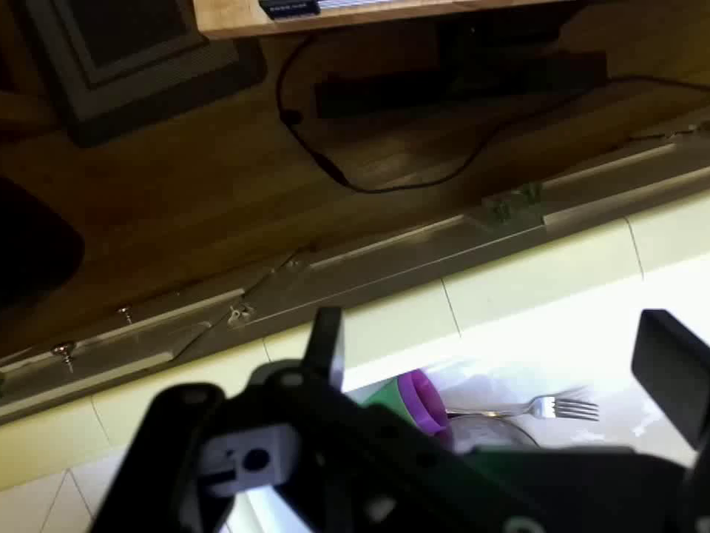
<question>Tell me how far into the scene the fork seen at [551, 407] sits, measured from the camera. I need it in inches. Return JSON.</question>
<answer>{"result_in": 25.6}</answer>
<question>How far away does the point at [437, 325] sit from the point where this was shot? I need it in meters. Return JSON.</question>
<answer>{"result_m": 0.443}</answer>
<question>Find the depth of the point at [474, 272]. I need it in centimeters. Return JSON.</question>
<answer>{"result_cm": 43.9}</answer>
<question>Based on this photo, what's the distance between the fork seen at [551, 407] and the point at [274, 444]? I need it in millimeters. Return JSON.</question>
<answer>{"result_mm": 609}</answer>
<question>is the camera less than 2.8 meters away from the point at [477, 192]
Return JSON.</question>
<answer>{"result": true}</answer>
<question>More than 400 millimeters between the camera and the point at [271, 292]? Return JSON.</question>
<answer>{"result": true}</answer>
